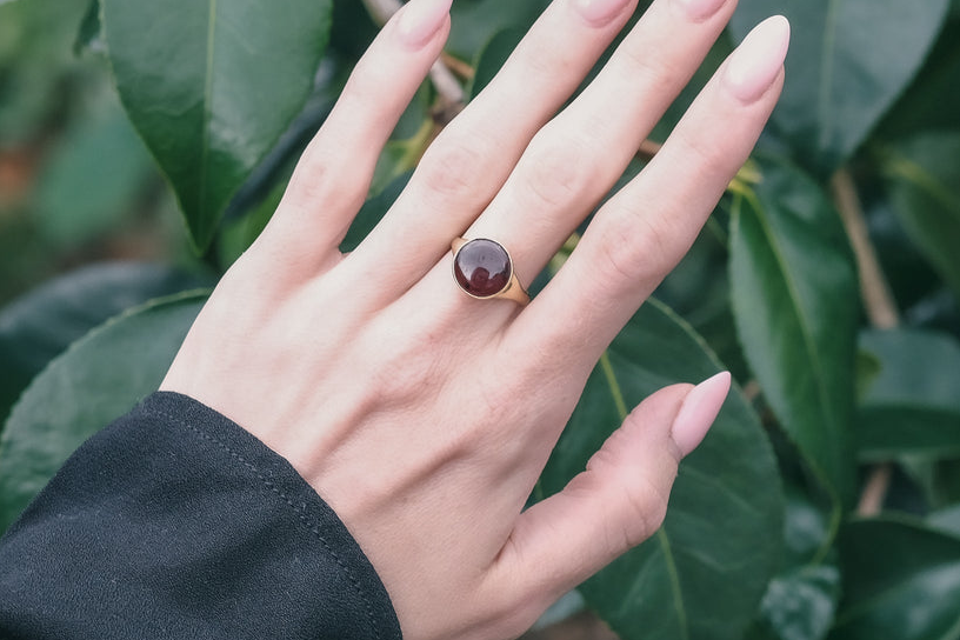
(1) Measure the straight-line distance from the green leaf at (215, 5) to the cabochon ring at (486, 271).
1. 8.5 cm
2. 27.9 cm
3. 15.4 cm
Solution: 1
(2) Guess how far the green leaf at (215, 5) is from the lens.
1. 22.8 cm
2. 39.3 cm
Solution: 2
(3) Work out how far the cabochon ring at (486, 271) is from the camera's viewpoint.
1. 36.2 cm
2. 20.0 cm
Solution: 1
